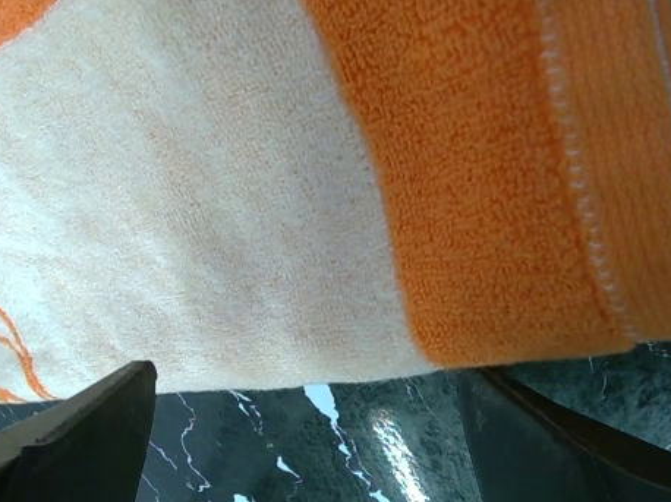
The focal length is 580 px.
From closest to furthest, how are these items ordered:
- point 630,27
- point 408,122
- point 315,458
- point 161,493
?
1. point 630,27
2. point 408,122
3. point 315,458
4. point 161,493

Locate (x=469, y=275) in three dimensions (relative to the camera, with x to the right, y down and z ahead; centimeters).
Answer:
(2.9, 0.6, 12.5)

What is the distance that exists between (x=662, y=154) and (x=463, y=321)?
51mm

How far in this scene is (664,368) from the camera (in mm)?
125

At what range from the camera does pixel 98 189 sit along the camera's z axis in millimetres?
161

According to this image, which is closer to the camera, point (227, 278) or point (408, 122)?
point (408, 122)

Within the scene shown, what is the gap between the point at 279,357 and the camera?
0.531 ft

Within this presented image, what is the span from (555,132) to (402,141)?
3.0 centimetres

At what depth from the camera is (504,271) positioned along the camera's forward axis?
0.396 feet

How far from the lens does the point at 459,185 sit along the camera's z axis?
0.387 feet

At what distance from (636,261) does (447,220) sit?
0.119 feet

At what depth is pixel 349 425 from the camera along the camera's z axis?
0.601 feet

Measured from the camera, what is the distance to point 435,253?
12.7 cm

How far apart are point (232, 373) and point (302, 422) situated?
3.6 cm

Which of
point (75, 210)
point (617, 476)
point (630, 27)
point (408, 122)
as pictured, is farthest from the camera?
point (75, 210)

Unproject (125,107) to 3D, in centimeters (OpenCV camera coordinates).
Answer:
(-5.3, -3.6, 14.5)

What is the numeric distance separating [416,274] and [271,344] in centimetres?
5.1

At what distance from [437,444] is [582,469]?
9.1cm

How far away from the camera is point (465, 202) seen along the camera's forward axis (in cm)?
11.9

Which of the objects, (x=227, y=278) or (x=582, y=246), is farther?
(x=227, y=278)

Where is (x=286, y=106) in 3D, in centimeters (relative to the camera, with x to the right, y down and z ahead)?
(-1.1, -3.1, 12.7)

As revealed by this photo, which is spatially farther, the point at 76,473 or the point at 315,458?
the point at 315,458

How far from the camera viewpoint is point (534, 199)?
0.112 m
